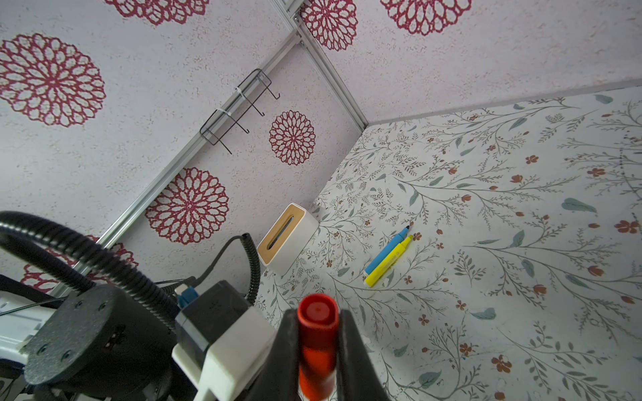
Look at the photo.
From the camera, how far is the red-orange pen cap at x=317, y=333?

about 0.074 m

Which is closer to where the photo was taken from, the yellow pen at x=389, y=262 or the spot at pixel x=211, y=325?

the spot at pixel x=211, y=325

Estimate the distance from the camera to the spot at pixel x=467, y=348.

about 0.279 m

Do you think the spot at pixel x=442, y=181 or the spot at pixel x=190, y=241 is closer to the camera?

the spot at pixel x=442, y=181

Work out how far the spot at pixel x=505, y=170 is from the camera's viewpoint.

about 0.381 m

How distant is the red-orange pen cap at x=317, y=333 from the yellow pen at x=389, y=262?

about 0.369 m

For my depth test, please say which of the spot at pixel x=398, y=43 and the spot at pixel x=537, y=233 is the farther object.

the spot at pixel x=398, y=43

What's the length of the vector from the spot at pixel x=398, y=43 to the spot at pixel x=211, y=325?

about 0.660 m

